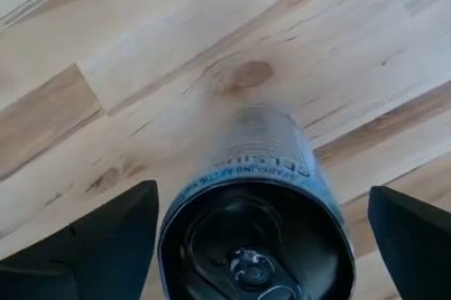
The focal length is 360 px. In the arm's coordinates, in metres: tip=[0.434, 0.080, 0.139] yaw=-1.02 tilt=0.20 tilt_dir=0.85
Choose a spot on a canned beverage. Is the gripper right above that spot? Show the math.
Canned beverage: at (257, 264)
Going straight down, the gripper lands at: (273, 197)
Gap right in the picture ≈ -0.005 m
Gap up in the picture ≈ -0.013 m
Picture right, in the arm's axes = (cos(yaw), sin(yaw)) = (cos(-1.02), sin(-1.02)) = (0.523, -0.852)
Picture up, in the arm's axes = (-sin(yaw), cos(yaw)) = (0.852, 0.523)
Move = gap right × picture right + gap up × picture up = -0.005 × (0.523, -0.852) + (-0.013) × (0.852, 0.523) = (-0.014, -0.003) m
Target = tip + move = (0.434, 0.080) + (-0.014, -0.003) = (0.420, 0.077) m
Length of the move = √((-0.014)² + (-0.003)²) = 0.014 m
Lined up (within 0.02 m)? 0.014 < 0.02, so yes
